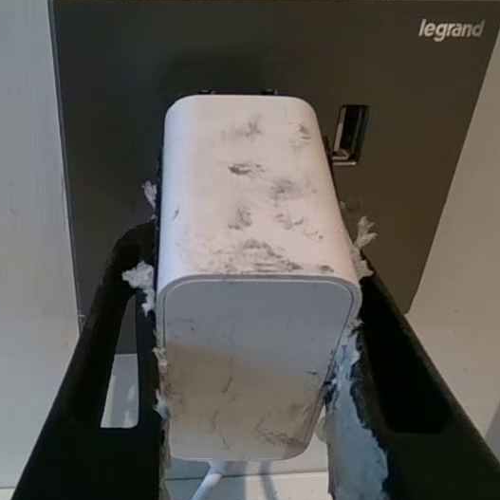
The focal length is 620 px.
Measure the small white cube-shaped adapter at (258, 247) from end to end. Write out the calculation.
True span ≈ 6.7 cm
Opposite edges: (258, 96), (258, 459)
Span in the image = 459 − 96 = 363 px
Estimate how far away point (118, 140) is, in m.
0.120
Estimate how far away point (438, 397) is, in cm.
8.3
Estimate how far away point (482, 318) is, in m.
0.165
